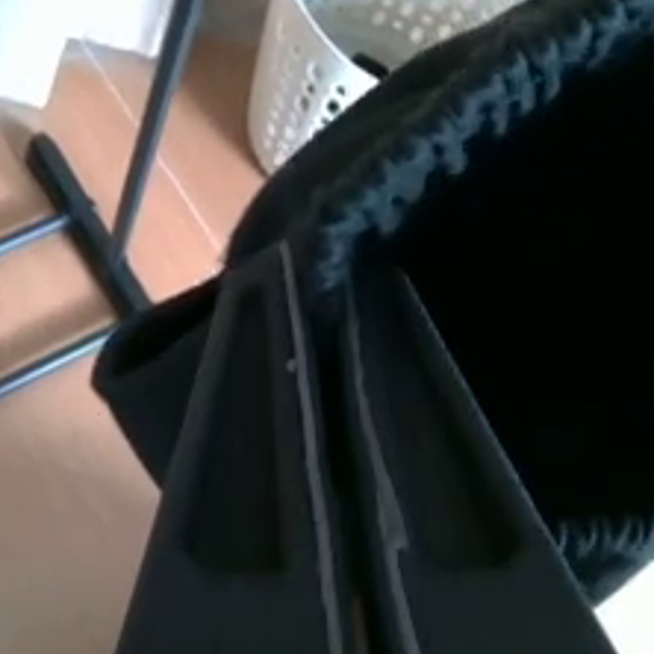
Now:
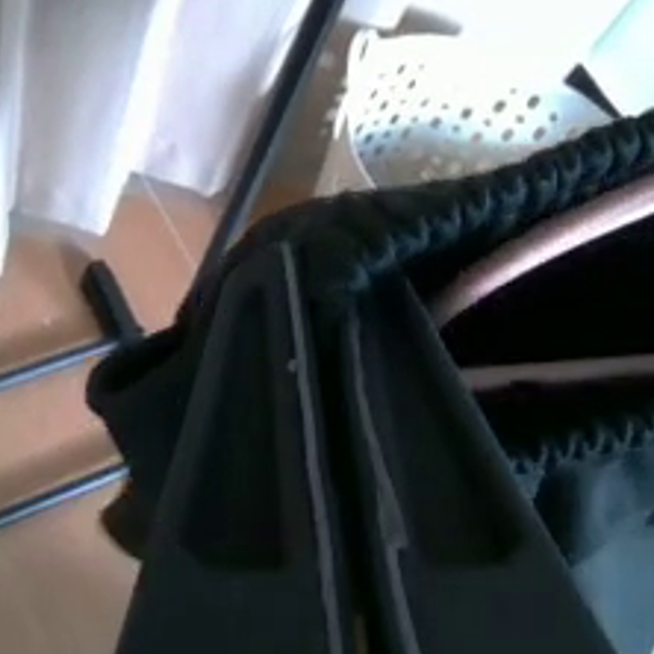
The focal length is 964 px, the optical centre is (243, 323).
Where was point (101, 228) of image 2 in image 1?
[41, 99]
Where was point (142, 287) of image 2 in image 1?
[89, 157]
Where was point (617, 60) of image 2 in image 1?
out of view
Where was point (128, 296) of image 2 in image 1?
[74, 167]
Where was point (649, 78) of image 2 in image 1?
out of view
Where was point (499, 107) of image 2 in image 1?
out of view
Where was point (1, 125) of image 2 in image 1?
out of view
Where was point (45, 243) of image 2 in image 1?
out of view
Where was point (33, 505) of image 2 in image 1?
out of view
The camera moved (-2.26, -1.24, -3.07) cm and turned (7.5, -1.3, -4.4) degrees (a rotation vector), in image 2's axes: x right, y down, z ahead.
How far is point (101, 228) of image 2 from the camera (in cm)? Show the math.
Match in image 1: (41, 99)
Lens distortion: small
Without the rotation = (41, 99) rotated by (-7.5, 1.3, 4.4) degrees = (80, 216)
Shift in x = 80 - 101 = -21 px
Pixels from centre = 80 - 243 = -163 px
Depth = (focal length * move right - pixels from centre * move ahead) / shift = (964 * (-2.26) - (-163) * (-3.07)) / (-21) = (-2178.64 - 500.41) / (-21) = -2679.05 / (-21) = 127.6 cm
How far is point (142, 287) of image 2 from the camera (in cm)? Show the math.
Match in image 1: (89, 157)
Lens distortion: small
Without the rotation = (89, 157) rotated by (-7.5, 1.3, 4.4) degrees = (122, 275)
Shift in x = 122 - 142 = -20 px
Pixels from centre = 122 - 243 = -121 px
Depth = (focal length * move right - pixels from centre * move ahead) / shift = (964 * (-2.26) - (-121) * (-3.07)) / (-20) = (-2178.64 - 371.47) / (-20) = -2550.11 / (-20) = 127.5 cm
